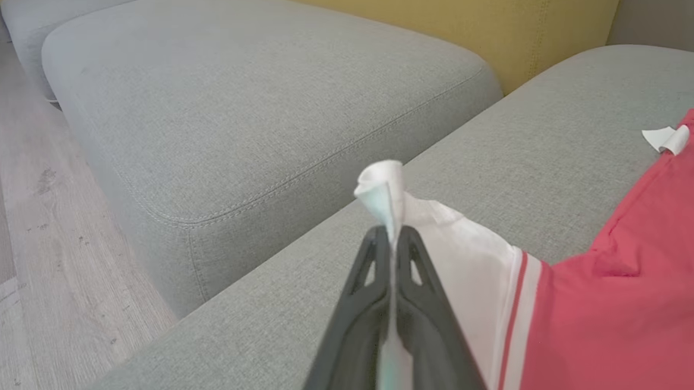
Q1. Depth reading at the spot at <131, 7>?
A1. Around 39.0 in.

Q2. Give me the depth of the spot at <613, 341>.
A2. Around 6.3 in.

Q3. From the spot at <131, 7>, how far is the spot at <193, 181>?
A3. Around 32.6 in.

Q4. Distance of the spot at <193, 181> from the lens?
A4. Around 16.1 in.

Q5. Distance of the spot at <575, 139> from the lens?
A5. Around 12.3 in.

